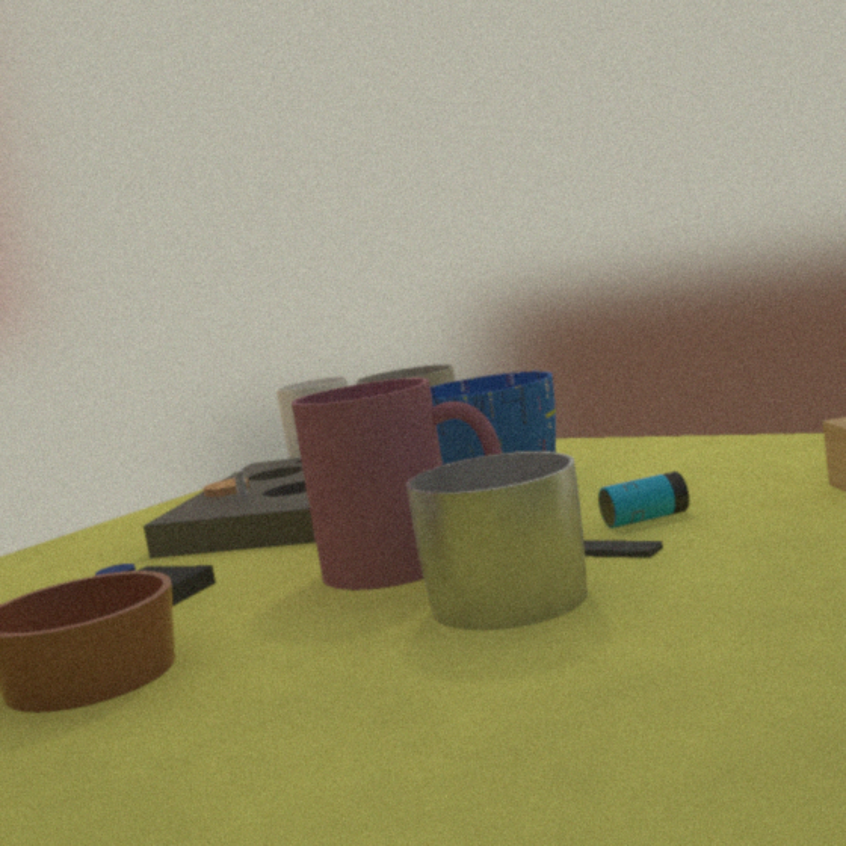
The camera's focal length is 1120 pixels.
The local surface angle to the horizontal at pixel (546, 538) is 88 deg.
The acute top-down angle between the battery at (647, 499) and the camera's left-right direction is 16 deg.
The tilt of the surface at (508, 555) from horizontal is 88 deg.
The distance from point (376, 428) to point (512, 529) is 5 inches.
